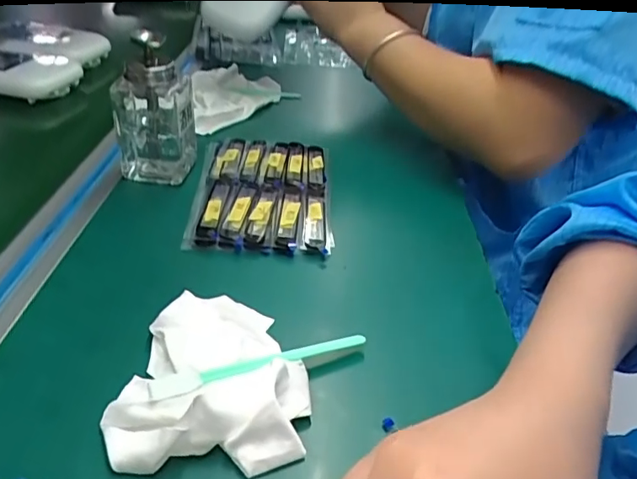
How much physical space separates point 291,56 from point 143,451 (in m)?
0.584

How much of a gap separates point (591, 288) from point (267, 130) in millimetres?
391

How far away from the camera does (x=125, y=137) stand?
420 millimetres

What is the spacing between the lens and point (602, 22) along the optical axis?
35.0 cm

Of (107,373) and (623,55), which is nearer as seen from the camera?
(107,373)

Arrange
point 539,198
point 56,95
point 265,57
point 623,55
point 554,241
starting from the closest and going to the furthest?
point 554,241, point 623,55, point 539,198, point 56,95, point 265,57

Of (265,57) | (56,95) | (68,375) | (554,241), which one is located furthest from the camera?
(265,57)

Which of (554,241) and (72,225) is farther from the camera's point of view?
(72,225)

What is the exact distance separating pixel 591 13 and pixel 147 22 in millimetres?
880

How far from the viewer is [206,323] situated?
0.301 m

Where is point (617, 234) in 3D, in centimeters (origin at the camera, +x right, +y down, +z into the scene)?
(17.5, -0.3, 30.1)

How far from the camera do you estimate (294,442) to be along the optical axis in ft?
0.797

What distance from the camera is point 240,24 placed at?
0.620 m

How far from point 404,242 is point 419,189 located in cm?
6.5

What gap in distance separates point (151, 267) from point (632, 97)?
14.19 inches

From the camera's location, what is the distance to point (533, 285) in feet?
1.186

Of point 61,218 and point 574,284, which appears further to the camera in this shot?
point 61,218

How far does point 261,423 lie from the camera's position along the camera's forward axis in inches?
9.40

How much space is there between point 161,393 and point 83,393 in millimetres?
48

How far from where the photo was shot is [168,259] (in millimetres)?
376

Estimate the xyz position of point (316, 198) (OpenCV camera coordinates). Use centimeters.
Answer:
(-0.2, -3.3, 41.7)

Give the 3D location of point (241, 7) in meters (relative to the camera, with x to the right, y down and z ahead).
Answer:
(-0.085, -0.255, 0.565)

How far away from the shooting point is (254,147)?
46.8cm
